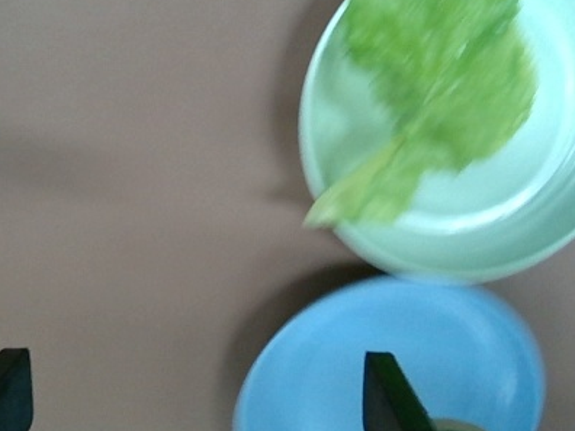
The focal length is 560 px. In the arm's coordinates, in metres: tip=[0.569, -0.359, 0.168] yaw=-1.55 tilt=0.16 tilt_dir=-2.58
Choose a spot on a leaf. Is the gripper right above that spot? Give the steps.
Leaf: at (429, 26)
Where the gripper would land: (190, 208)
Gap right in the picture ~ 0.129 m
Gap up in the picture ~ 0.102 m
Picture right, in the arm's axes = (cos(yaw), sin(yaw)) = (cos(-1.55), sin(-1.55)) = (0.021, -1.000)
Picture up, in the arm's axes = (-sin(yaw), cos(yaw)) = (1.000, 0.021)
Move = gap right * picture right + gap up * picture up = 0.129 * (0.021, -1.000) + 0.102 * (1.000, 0.021) = (0.105, -0.127) m
Goal = tip + move = (0.569, -0.359) + (0.105, -0.127) = (0.674, -0.486) m
Distance to move = sqrt(0.105**2 + (-0.127)**2) = 0.165 m
Lined up (within 0.02 m)? 0.165 >= 0.02, so no
